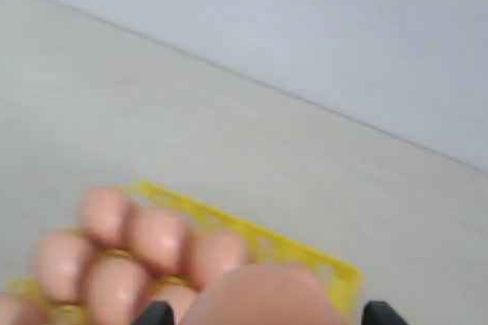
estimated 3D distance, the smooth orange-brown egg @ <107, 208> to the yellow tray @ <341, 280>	7 in.
